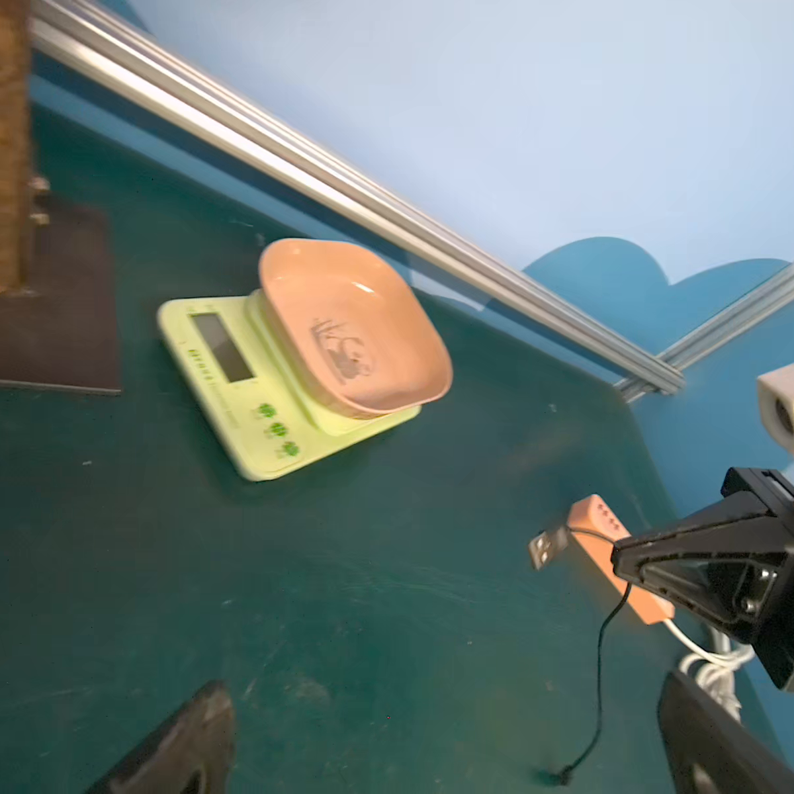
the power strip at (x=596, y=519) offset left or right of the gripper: right by 16.5 centimetres
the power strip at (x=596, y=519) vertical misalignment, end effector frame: down by 21.9 centimetres
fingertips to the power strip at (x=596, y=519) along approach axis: 33.3 centimetres
